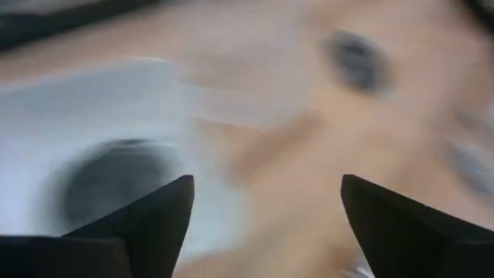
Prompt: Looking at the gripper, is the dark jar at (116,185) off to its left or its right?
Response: left

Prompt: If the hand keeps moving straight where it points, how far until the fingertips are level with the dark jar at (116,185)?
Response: around 0.092 metres

